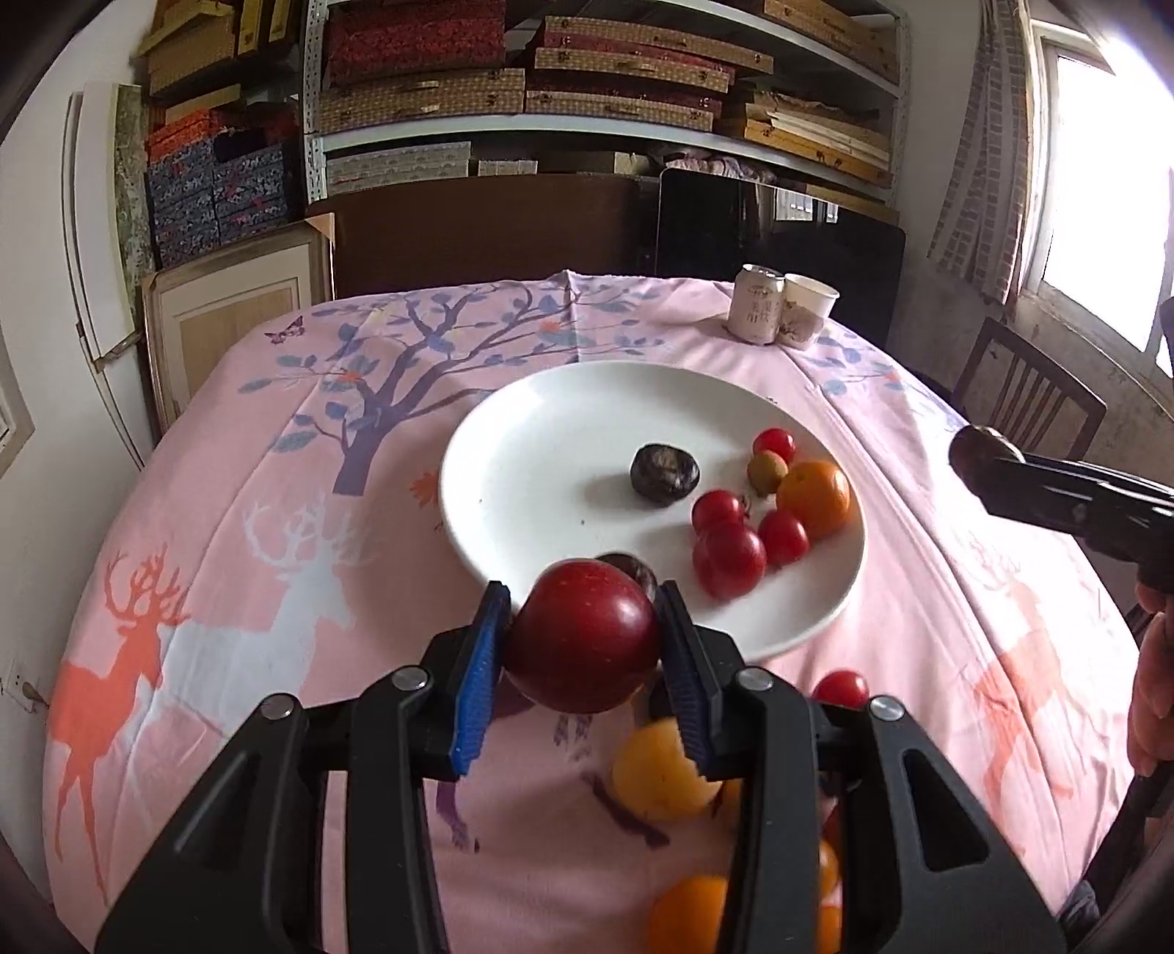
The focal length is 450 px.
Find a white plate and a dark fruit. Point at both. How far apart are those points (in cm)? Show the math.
White plate: pixel (536, 488), depth: about 27.7 cm
Dark fruit: pixel (666, 475), depth: about 26.5 cm
Difference across the image: about 7.9 cm
Depth difference = 27.7 - 26.5 = 1.2 cm
Total distance = sqrt(difference across the image^2 + depth difference^2) = sqrt(7.9^2 + 1.2^2) = 8.0 cm
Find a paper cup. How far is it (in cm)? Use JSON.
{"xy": [808, 299], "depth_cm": 46.4}
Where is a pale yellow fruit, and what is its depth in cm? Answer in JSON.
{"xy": [658, 783], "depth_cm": 13.0}
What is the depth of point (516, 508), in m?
0.263
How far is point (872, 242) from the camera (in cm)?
112.4
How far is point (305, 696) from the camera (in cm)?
16.9
